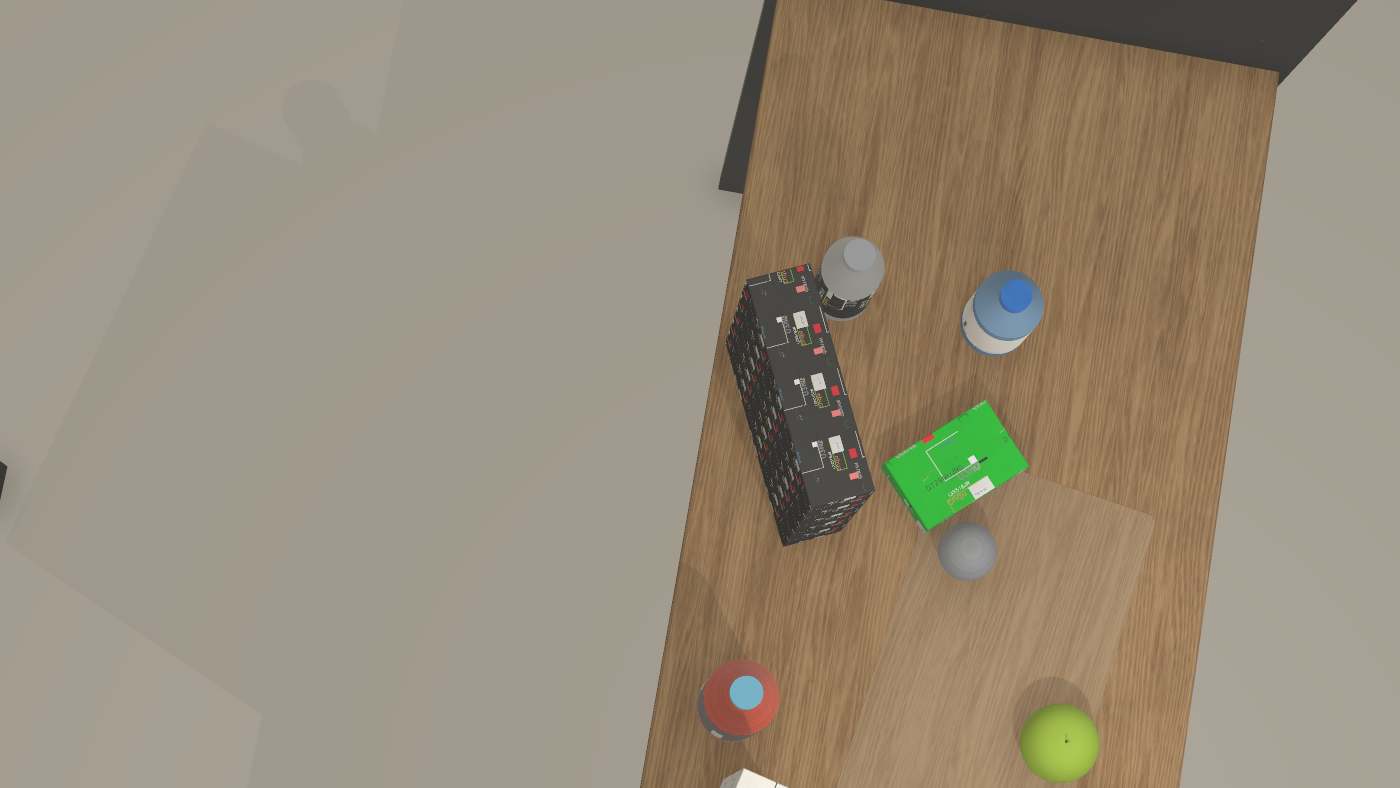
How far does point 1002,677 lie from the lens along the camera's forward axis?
2.752 m

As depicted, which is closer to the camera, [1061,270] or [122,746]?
[1061,270]

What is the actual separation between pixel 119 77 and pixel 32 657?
0.764m

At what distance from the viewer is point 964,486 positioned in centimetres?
274.9

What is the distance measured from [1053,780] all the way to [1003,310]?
44.9 centimetres

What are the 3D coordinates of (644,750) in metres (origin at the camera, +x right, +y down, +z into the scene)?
(-0.071, 0.453, 3.600)

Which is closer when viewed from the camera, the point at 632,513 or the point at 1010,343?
the point at 1010,343

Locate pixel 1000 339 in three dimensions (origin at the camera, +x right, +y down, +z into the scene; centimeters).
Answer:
(28.9, -5.2, 272.1)

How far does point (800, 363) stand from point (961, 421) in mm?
321

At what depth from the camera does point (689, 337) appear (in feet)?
12.118

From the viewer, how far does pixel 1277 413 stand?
12.200 ft

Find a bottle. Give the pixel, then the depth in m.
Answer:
[849, 277], 2.663 m

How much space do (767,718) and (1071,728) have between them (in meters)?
0.305

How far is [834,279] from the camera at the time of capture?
2678 mm

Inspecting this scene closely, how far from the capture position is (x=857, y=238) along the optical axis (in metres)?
2.688

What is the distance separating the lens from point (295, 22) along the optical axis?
373.6cm

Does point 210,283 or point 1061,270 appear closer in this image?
point 1061,270

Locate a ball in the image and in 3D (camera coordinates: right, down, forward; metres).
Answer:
(967, 551), at (0.256, 0.151, 2.714)

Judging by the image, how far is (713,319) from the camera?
12.137 ft
